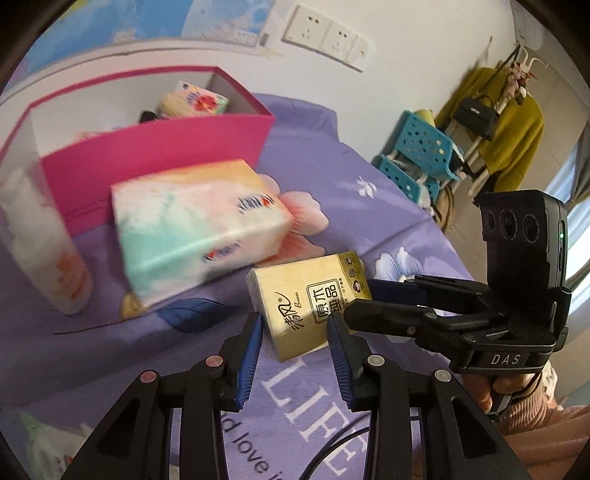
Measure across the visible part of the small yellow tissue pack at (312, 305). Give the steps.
Actual size ≈ 5.1 cm
Opposite edges: (302, 260), (322, 347)
Size in the image = √((322 - 302)² + (347 - 260)²) = 89 px
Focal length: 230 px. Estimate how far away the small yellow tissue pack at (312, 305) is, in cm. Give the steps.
Depth = focal length × actual size / size in the image = 230 × 5.1 / 89 = 13.2 cm
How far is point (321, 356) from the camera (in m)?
0.172
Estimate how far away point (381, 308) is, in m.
0.115
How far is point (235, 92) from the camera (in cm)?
21.5
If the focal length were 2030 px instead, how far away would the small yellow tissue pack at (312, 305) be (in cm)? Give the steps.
Depth = focal length × actual size / size in the image = 2030 × 5.1 / 89 = 116.3 cm
